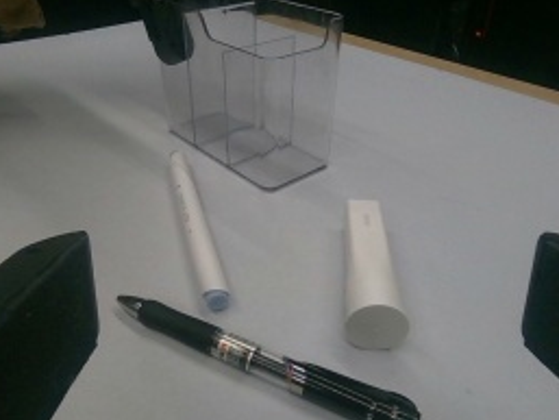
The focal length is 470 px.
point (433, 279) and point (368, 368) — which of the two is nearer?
point (368, 368)

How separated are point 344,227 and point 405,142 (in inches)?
5.04

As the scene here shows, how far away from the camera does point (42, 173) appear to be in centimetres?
31.9

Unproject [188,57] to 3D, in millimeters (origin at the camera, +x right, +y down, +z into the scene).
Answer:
(-61, -101, 314)

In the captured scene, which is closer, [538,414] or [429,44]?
[538,414]

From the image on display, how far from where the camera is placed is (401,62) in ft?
1.76

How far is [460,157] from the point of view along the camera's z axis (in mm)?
354

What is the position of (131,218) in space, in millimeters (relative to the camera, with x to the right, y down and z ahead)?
(-88, 5, 278)

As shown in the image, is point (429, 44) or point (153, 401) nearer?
point (153, 401)

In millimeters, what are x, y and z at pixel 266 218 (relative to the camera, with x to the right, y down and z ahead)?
(-8, 5, 283)

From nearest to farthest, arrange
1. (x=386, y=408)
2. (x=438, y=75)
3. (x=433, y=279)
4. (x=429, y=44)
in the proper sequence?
(x=386, y=408) < (x=433, y=279) < (x=438, y=75) < (x=429, y=44)

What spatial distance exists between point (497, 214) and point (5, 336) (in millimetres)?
290

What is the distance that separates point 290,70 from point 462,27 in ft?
6.49

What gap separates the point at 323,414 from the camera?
0.582 ft

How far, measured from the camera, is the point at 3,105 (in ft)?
1.35

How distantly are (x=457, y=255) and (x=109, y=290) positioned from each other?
183 millimetres

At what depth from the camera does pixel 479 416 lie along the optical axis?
179 millimetres

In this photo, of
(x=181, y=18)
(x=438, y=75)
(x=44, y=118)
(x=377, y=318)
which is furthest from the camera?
(x=438, y=75)

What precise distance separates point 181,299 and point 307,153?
13.8cm

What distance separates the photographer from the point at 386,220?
0.28 m

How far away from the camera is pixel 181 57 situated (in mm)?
318

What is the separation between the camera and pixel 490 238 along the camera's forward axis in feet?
0.90

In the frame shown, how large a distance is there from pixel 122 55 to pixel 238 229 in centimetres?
36.5
